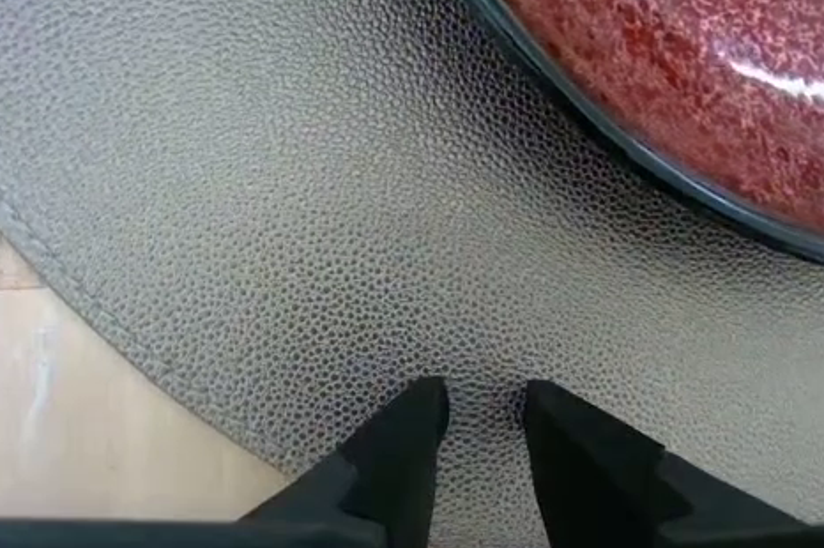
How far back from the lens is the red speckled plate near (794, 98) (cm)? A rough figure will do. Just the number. 11
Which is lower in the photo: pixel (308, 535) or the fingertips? pixel (308, 535)
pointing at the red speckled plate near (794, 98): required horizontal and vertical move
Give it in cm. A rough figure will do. right 6, up 6
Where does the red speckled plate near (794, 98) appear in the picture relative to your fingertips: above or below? above
